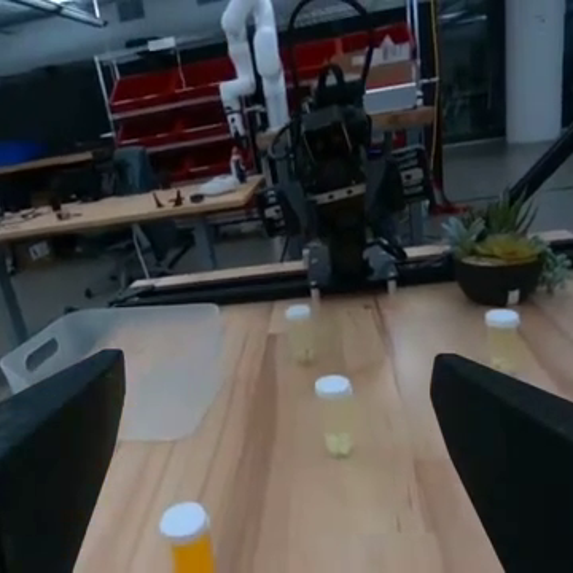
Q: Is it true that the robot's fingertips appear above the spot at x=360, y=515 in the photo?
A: Yes.
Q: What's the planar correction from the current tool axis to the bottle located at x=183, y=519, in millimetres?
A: You'd move 43 mm to the left and 160 mm down.
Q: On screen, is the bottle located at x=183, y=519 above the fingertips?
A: No.
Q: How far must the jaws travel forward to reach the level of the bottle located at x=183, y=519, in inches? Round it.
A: Roughly 5 in.
